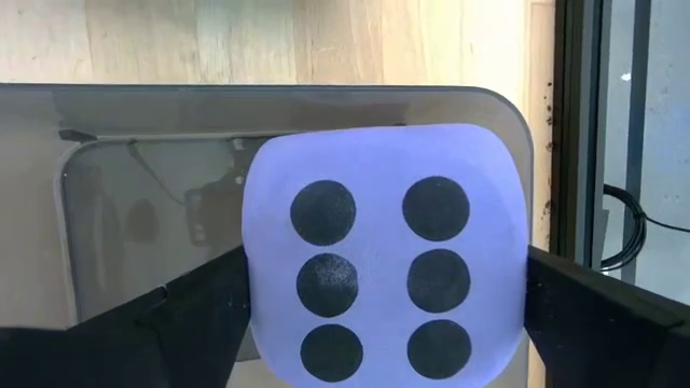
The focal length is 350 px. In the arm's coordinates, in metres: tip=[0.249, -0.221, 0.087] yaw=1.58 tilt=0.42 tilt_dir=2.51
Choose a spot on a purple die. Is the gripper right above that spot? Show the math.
Purple die: pixel (384, 253)
Where the gripper would land: (380, 255)
Offset right in the picture ~ -0.006 m
Offset up in the picture ~ 0.004 m
Picture right, in the arm's axes = (cos(yaw), sin(yaw)) = (cos(1.58), sin(1.58)) = (-0.009, 1.000)
Picture up, in the arm's axes = (-sin(yaw), cos(yaw)) = (-1.000, -0.009)
Move = offset right * picture right + offset up * picture up = -0.006 * (-0.009, 1.000) + 0.004 * (-1.000, -0.009) = (-0.004, -0.006) m
Goal = tip + move = (0.249, -0.221) + (-0.004, -0.006) = (0.245, -0.227) m
Distance to move = sqrt((-0.004)**2 + (-0.006)**2) = 0.007 m
Lined up (within 0.02 m)? 0.007 < 0.02, so yes
